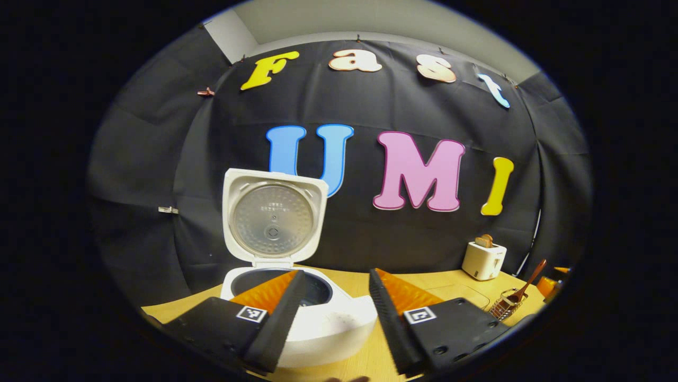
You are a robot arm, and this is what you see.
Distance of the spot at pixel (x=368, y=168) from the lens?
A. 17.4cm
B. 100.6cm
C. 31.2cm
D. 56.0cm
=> D
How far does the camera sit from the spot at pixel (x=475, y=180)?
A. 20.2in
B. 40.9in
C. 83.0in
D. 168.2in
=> A
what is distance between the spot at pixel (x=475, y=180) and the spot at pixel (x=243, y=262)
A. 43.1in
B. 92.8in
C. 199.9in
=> A
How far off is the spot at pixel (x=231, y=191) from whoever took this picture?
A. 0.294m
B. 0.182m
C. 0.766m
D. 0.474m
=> A
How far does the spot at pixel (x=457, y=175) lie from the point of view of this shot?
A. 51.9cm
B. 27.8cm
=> A
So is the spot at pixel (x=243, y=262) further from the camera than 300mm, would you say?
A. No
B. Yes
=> B
